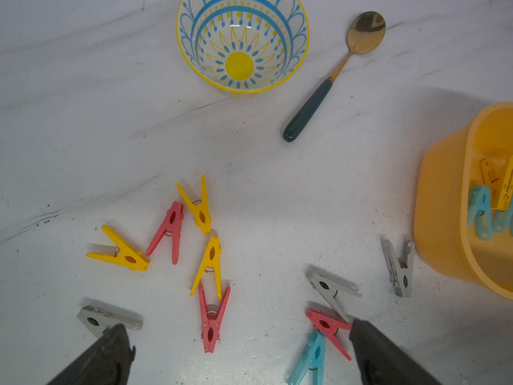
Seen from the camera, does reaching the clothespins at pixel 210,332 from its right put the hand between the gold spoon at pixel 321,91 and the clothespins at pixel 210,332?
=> yes
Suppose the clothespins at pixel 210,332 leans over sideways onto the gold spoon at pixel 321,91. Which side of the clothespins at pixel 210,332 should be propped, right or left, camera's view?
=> right
